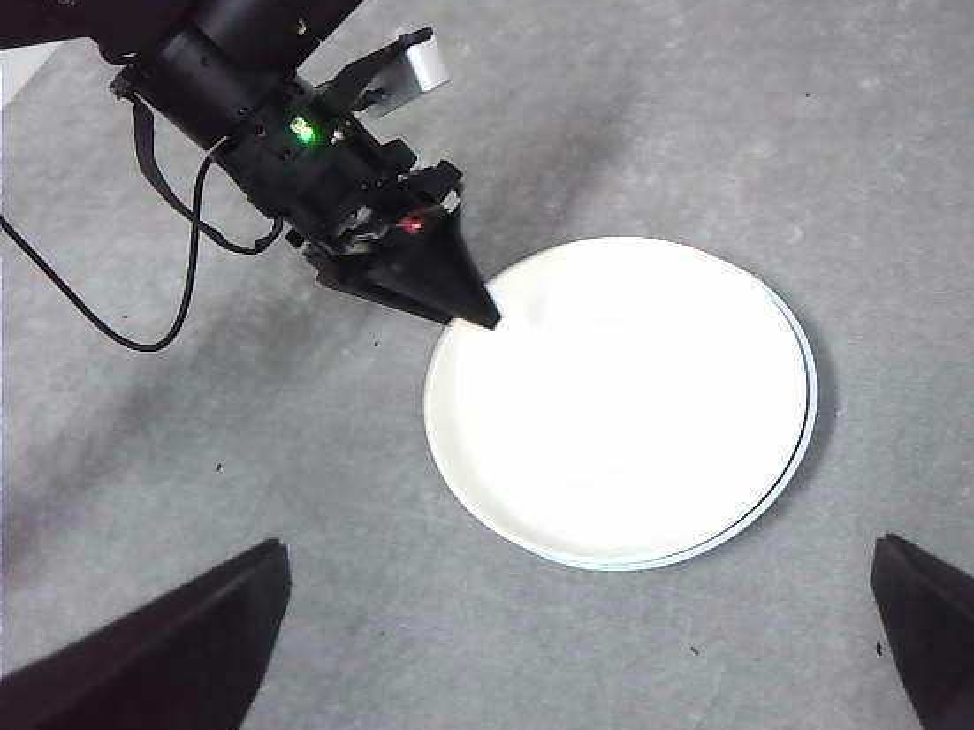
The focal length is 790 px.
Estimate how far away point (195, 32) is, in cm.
33.0
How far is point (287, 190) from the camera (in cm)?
36.8
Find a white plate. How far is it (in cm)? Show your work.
Position in the image: (619, 403)
Edge pixels: (423, 403), (817, 403)
Size in the image = 817 - 423 = 394 px
True size ≈ 21.5 cm
Distance = focal length × true size / size in the image = 790 × 21.5 / 394 = 43.1 cm
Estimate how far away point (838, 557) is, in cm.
38.2
